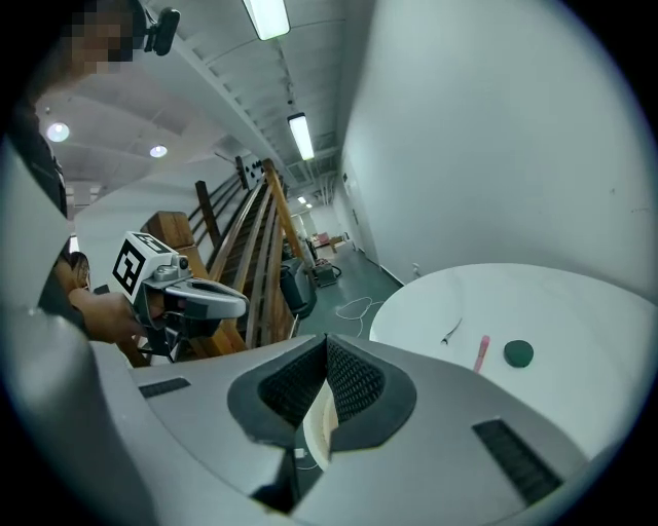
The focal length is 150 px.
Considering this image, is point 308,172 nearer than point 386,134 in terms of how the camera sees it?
No

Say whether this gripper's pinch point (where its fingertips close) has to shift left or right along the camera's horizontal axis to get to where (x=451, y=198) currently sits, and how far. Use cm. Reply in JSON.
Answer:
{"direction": "right", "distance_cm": 63.0}

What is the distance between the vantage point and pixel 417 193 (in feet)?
3.02

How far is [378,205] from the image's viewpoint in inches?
68.59

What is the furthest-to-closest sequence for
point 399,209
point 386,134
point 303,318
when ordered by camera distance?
point 303,318, point 399,209, point 386,134

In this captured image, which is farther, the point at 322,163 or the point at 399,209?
the point at 322,163

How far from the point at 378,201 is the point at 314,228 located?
352.9 centimetres

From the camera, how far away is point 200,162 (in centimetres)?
241.0

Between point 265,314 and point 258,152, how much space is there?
2.22 metres

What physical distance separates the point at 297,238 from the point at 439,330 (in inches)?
95.64

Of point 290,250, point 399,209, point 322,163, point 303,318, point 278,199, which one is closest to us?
point 399,209

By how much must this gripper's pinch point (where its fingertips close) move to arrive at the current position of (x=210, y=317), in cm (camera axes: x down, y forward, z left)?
(2.0, 5.1, 14.0)

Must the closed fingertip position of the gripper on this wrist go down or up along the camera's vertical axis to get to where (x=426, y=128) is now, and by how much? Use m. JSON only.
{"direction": "up", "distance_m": 0.730}

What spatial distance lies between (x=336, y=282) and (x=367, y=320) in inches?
51.78

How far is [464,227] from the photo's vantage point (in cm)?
62.0

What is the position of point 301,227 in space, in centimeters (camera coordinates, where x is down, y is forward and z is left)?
(-103.7, 501.5, 91.3)

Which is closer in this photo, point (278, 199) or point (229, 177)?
point (278, 199)

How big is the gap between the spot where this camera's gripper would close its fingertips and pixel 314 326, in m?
1.75

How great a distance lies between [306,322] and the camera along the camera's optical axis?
71.79 inches

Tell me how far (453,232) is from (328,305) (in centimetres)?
170.8

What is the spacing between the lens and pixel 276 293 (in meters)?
1.50

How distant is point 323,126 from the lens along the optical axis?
6.813ft

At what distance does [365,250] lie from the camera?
3370 mm

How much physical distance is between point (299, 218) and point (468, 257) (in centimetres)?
478.2

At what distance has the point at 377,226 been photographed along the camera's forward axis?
204.3cm

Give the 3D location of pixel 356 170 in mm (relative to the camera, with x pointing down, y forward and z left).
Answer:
(-1299, 2068, -391)

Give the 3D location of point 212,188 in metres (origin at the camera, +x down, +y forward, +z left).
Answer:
(-1.507, 2.688, 2.502)
